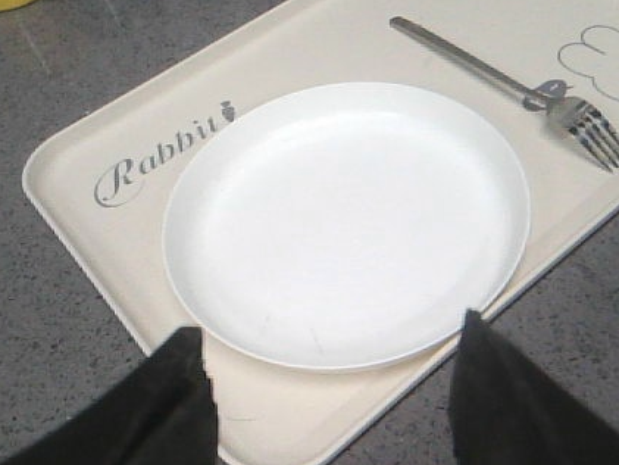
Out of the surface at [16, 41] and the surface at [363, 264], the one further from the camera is the surface at [16, 41].
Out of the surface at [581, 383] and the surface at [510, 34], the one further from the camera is the surface at [510, 34].
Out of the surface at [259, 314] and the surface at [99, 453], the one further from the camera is the surface at [259, 314].
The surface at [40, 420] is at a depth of 33.8 cm.
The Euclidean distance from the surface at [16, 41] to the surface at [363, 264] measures 33.9 cm.
